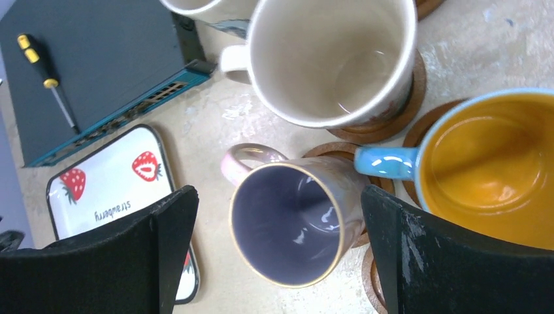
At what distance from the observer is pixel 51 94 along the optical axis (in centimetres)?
47.1

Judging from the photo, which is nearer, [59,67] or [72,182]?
[59,67]

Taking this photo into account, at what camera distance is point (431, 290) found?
0.082 m

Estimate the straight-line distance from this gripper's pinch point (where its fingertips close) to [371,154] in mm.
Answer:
69

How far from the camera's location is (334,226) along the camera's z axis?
29.2 cm

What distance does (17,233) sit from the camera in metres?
0.246

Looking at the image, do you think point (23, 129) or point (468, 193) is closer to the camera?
point (468, 193)

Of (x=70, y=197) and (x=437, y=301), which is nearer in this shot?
(x=437, y=301)

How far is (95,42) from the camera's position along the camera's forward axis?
408 mm

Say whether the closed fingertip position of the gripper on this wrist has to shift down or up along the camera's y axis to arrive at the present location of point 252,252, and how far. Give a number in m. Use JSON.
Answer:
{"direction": "down", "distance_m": 0.052}

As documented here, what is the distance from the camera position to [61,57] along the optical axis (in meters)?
0.450

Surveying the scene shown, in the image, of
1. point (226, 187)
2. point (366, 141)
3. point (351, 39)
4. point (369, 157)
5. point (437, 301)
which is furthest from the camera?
point (226, 187)

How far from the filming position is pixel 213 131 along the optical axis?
0.373 meters

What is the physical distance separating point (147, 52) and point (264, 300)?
1.136ft

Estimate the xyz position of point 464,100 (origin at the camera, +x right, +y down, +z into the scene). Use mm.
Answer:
(156, -52, 240)

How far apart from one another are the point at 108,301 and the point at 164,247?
0.115 feet

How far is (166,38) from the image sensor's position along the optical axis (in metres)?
0.342

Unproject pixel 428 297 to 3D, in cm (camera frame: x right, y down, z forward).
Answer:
(4.3, 4.0, 8.3)

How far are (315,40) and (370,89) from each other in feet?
0.281

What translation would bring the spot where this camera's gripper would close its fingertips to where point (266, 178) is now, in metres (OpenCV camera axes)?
(-0.011, -0.001, 0.080)

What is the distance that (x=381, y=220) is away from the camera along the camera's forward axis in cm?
12.2

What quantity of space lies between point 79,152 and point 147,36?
29.8 centimetres

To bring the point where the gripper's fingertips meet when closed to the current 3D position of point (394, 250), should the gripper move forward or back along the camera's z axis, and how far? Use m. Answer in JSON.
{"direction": "back", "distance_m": 0.041}

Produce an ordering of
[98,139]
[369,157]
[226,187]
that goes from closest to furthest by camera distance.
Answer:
[369,157] < [226,187] < [98,139]

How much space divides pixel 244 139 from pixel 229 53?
16.2 centimetres

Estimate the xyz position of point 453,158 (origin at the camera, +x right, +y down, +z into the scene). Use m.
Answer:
(0.146, -0.003, 0.240)

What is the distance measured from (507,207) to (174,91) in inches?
15.24
